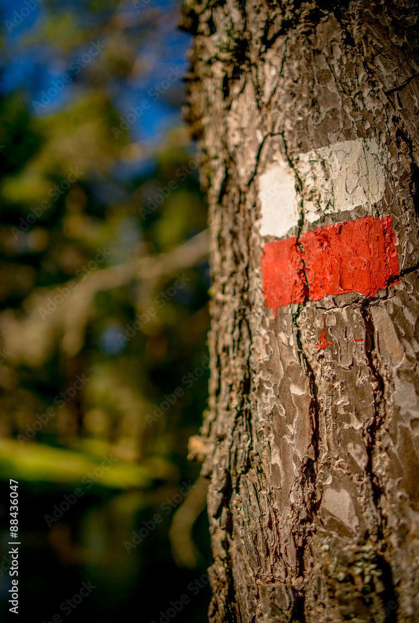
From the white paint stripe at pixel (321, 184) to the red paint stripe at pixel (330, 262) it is 6.0 centimeters.
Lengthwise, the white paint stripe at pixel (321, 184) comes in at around 9.9 centimeters.
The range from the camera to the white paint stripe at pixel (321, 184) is 31.8 centimeters.
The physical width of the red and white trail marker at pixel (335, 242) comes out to 10.2 centimeters.
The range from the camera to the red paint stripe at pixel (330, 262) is 31.1 centimeters.
